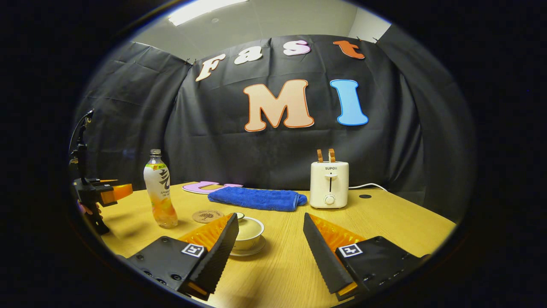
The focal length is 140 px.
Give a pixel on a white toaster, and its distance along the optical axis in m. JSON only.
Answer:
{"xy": [329, 184], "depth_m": 0.398}

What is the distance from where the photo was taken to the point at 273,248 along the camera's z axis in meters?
0.21

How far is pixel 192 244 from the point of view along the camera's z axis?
0.06m

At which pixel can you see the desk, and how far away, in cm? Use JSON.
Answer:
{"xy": [384, 214], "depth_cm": 27.2}

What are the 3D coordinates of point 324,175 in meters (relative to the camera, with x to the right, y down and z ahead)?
(0.158, 0.062, 0.403)

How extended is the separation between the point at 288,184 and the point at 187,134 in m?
0.84

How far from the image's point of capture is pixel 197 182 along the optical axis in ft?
2.83

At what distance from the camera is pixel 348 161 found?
60.2cm

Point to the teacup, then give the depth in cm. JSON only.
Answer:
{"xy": [249, 233], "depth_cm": 18.7}

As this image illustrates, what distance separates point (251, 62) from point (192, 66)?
76.4 centimetres

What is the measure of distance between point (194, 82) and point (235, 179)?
103.7cm

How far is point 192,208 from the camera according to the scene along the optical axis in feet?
1.25

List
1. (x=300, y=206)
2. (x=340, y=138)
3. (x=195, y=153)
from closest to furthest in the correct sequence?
1. (x=300, y=206)
2. (x=340, y=138)
3. (x=195, y=153)

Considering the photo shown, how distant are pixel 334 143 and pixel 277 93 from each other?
44.8 cm

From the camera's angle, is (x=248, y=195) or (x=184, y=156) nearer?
(x=248, y=195)

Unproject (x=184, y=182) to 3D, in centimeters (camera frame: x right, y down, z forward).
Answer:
(-71.2, 22.0, 90.8)

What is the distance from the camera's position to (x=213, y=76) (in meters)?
0.87

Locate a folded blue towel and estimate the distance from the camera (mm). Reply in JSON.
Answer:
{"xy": [256, 199], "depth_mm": 482}

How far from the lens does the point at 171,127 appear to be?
0.95 metres

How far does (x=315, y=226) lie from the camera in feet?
0.37

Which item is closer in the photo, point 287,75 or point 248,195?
point 248,195

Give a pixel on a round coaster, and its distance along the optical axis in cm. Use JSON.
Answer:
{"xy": [207, 216], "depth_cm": 33.0}
